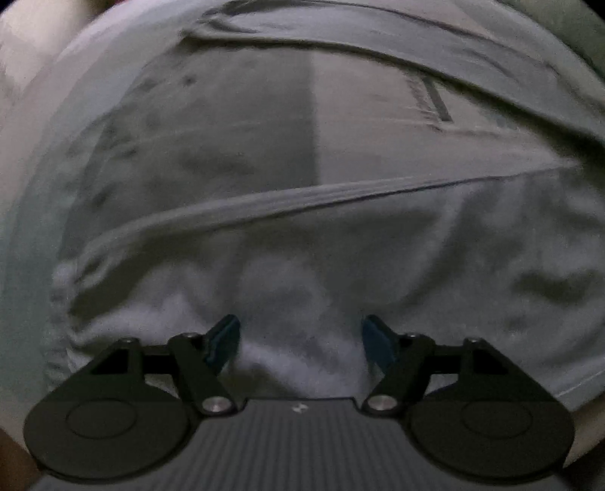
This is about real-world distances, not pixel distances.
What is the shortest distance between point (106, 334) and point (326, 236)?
160mm

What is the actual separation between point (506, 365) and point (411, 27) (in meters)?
0.441

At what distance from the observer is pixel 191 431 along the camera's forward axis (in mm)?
52

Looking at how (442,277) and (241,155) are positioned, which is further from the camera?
(241,155)

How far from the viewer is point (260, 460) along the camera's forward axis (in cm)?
4.5

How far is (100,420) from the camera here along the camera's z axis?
0.153ft

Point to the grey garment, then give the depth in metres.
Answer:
[303, 264], 0.162 metres

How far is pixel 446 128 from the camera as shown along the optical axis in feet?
0.666

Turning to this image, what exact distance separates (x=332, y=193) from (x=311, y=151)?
0.133ft

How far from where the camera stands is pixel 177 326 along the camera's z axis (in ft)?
0.500

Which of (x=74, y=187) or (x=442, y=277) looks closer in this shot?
(x=442, y=277)

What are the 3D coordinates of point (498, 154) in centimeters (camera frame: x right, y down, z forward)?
(17.3, -8.9, 19.2)

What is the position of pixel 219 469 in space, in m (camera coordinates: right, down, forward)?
(-0.016, 0.042, 0.041)

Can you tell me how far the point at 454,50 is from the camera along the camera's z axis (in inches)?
10.44

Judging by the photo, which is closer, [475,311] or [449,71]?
[475,311]

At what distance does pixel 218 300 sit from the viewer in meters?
0.157

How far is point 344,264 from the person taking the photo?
6.34 inches

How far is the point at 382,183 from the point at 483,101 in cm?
19.2
